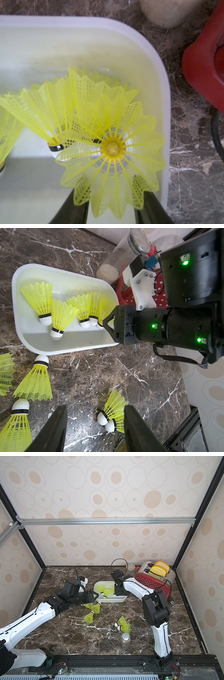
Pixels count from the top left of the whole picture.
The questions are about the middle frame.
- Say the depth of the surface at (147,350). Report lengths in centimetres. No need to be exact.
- ~50 centimetres
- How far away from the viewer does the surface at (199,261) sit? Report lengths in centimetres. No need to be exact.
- ~12 centimetres
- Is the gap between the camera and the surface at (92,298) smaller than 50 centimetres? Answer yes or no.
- yes
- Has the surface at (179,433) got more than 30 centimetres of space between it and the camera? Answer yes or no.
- yes
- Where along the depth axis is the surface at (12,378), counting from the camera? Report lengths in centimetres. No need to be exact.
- ~21 centimetres
